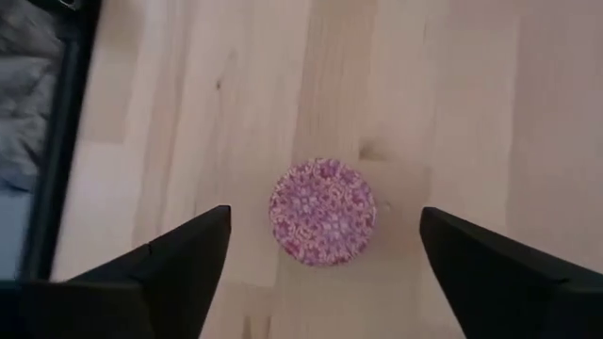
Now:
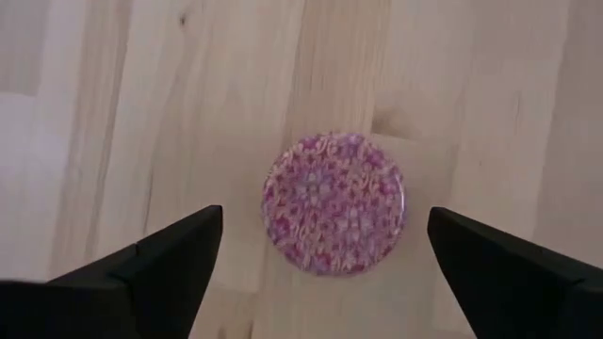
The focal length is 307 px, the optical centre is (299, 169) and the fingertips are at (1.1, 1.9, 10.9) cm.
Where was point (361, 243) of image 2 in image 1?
[341, 240]
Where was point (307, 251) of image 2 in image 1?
[302, 247]
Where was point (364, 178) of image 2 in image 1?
[341, 191]
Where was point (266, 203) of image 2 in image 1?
[271, 212]
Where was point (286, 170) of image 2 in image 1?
[285, 188]
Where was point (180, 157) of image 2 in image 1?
[216, 184]
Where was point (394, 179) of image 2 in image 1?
[363, 191]
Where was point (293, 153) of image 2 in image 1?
[289, 174]
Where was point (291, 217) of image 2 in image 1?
[289, 221]
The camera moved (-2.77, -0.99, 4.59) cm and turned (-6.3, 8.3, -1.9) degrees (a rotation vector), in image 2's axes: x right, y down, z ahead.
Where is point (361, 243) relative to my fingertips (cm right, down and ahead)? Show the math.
In image 1: (341, 240)
Lens distortion: small
Corrected for the turn = (341, 240) rotated by (6.3, -8.3, 1.9) degrees = (294, 205)
Disparity in x = 294 - 361 = -67 px
Pixels from centre = 294 - 299 = -5 px
Depth = (focal length × move right - pixels from centre × move ahead) / disparity = (307 × (-2.77) - (-5) × 4.59) / (-67) = (-850.39 - (-22.95)) / (-67) = -827.44 / (-67) = 12.3 cm
Right of the camera = (x - centre x) × depth / focal length = (361 - 299) × 12.3 / 307 = 2.5 cm
Down from the camera = (y - centre y) × depth / focal length = (243 - 169) × 12.3 / 307 = 3.0 cm
From the fingertips = (right, down, depth) - fingertips = (2.5, 3.0, 12.3) - (1.1, 1.9, 10.9) = (1.4, 1.1, 1.4) cm
Between the fingers? maybe
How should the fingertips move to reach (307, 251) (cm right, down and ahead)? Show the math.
In image 1: (302, 247)
Lens distortion: small
Corrected for the turn = (302, 247) rotated by (6.3, -8.3, 1.9) degrees = (256, 212)
Disparity in x = 256 - 307 = -51 px
Pixels from centre = 256 - 299 = -43 px
Depth = (focal length × move right - pixels from centre × move ahead) / disparity = (307 × (-2.77) - (-43) × 4.59) / (-51) = (-850.39 - (-197.37)) / (-51) = -653.02 / (-51) = 12.8 cm
Right of the camera = (x - centre x) × depth / focal length = (307 - 299) × 12.8 / 307 = 0.3 cm
Down from the camera = (y - centre y) × depth / focal length = (251 - 169) × 12.8 / 307 = 3.4 cm
From the fingertips = (right, down, depth) - fingertips = (0.3, 3.4, 12.8) - (1.1, 1.9, 10.9) = (-0.8, 1.5, 1.9) cm
Between the fingers? no
